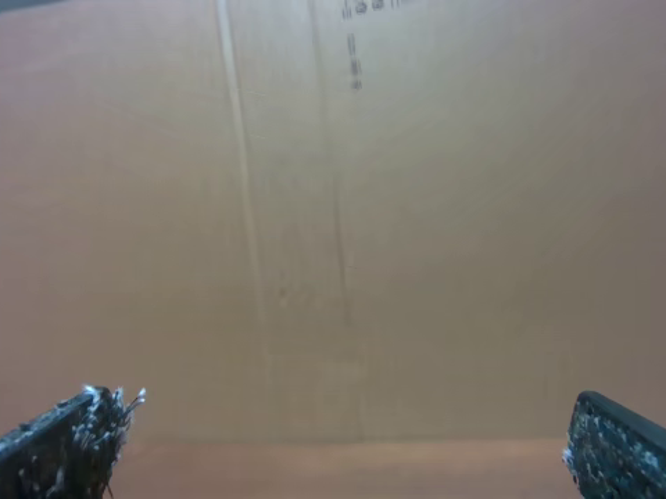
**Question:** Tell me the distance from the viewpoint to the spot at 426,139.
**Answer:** 24 inches

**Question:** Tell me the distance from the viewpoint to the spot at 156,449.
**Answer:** 29 inches

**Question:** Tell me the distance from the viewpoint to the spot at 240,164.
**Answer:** 27 inches

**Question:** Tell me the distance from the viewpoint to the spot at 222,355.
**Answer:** 29 inches

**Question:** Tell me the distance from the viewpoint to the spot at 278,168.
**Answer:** 26 inches

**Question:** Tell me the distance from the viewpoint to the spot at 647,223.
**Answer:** 21 inches

